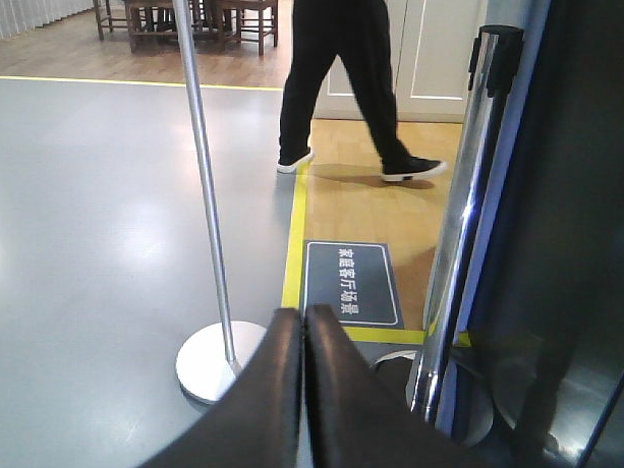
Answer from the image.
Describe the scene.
An indoor space has a grey floor area and a wood-look floor area, separated by yellow tape. Someone in black trousers and black shoes with white soles is walking past, seen only from the waist down. Metal poles on round bases stand in the foreground, and a dark sign with white Chinese characters lies on the floor.
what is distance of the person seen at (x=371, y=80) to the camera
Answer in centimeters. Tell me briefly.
Roughly 192.7 cm.
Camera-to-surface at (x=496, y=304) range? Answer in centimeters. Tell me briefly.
About 120.3 cm from the camera.
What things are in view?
Metal poles with round bases, a walking person's legs, a dark floor sign, yellow tape, wooden furniture legs, white panelling, a dark panel
